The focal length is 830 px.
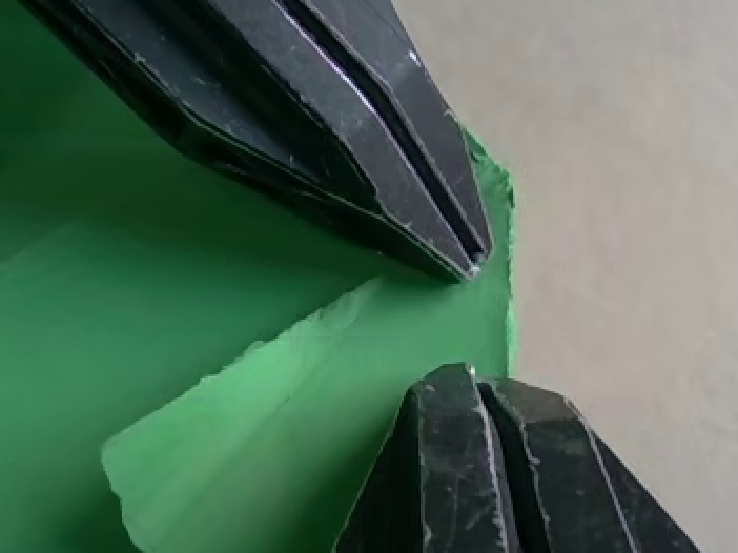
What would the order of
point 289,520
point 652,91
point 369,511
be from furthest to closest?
point 652,91
point 289,520
point 369,511

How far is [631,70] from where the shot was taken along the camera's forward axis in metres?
0.14

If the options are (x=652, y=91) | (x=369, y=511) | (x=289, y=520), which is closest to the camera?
(x=369, y=511)

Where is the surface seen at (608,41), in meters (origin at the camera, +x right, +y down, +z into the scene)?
(0.041, -0.040, 0.139)

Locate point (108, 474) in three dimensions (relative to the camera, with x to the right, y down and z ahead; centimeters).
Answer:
(-3.2, 2.4, 10.1)

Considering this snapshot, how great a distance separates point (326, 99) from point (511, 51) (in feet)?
0.17

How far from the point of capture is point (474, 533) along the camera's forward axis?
6.4 centimetres

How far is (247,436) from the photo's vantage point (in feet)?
0.34

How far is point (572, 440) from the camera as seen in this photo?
7.7cm

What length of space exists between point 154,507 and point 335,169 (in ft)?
0.15

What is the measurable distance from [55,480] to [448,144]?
2.54 inches

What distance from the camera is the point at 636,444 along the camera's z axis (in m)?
0.10

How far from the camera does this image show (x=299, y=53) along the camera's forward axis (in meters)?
0.10

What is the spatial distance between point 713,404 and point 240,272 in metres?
0.07

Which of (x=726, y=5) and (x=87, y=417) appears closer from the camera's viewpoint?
(x=87, y=417)

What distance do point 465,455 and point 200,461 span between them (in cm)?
4.1

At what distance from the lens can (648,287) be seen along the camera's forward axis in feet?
0.38

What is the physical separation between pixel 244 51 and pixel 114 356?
0.140 ft

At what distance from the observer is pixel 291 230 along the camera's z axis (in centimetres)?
11.8

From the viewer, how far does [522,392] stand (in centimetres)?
9.1

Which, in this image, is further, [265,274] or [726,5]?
[726,5]

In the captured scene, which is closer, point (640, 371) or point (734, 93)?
point (640, 371)

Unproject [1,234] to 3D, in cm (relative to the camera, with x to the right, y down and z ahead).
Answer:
(-5.2, -0.6, 11.9)
